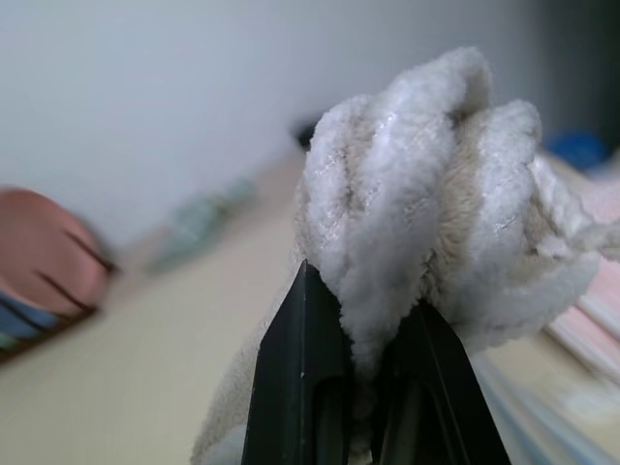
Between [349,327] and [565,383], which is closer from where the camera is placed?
[349,327]

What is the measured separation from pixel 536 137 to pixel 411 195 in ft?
0.134

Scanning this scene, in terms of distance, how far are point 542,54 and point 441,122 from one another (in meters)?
0.935

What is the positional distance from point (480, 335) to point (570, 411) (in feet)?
0.458

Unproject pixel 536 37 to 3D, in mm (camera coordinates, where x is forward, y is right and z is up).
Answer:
(783, 479, 404)

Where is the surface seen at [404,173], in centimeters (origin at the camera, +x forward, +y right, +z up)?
(6.1, 1.6, 0.9)

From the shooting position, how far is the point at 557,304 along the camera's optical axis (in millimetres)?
80

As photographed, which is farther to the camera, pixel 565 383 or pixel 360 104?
pixel 565 383

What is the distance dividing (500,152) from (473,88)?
15 mm

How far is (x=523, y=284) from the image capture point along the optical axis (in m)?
0.079

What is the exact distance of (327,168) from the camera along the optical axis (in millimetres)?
70

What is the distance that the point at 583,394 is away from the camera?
0.577ft

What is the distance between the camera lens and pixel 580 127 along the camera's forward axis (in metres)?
0.854

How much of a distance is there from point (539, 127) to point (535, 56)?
0.900m

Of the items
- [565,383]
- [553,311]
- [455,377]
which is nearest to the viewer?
[455,377]

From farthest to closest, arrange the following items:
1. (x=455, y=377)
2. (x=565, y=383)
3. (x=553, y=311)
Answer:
(x=565, y=383) > (x=553, y=311) > (x=455, y=377)

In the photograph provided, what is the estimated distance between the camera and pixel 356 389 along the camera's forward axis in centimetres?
6.4

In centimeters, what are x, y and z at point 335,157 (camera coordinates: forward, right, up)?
(7.0, 0.6, 1.4)

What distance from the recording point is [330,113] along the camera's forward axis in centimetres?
7.8

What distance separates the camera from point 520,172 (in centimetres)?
7.2

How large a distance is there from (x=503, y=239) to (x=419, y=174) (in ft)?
0.073

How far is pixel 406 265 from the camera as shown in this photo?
0.061 m
